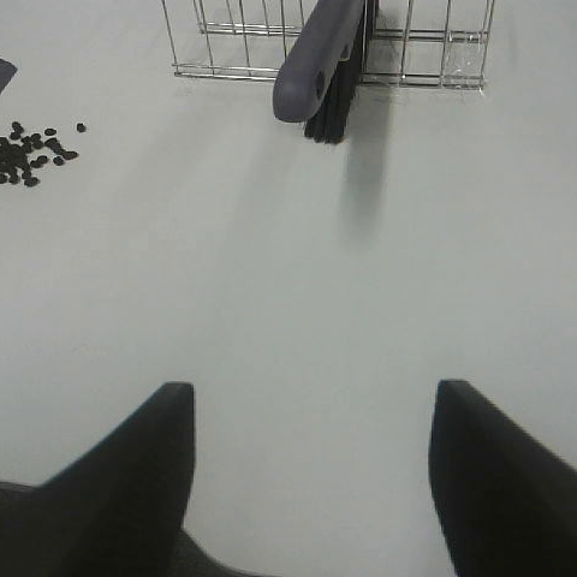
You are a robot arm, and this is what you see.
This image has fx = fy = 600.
vertical gripper-frame offset to the brush at (317, 54), in cm? A rough figure will do. Answer: About 6 cm up.
Along the gripper's pointing direction, how far is the fingertip plane from the brush at (317, 54), in cm? A rough figure will do. Answer: Close to 29 cm.
What's the horizontal offset of the brush at (317, 54) from the tool tip in this view, in cm? A rough figure will do. Answer: Close to 1 cm to the right.
